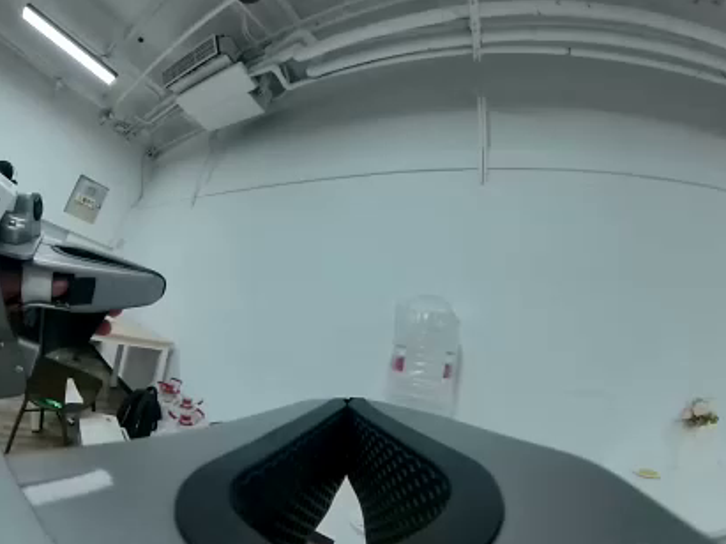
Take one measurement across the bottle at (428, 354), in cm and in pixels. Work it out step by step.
True span ≈ 23.7 cm
Opposite edges: (392, 351), (455, 357)
Span in pixels = √((455 − 392)² + (357 − 351)²) = 63 px
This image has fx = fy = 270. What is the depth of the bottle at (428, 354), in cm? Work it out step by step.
Distance from the camera = focal length × true span / span in pixels = 270 × 23.7 / 63 = 101.6 cm
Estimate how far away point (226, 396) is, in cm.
148.2
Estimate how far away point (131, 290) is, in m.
0.147
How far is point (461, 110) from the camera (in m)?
1.472
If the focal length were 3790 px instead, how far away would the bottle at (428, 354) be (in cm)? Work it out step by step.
Distance from the camera = focal length × true span / span in pixels = 3790 × 23.7 / 63 = 1425.8 cm
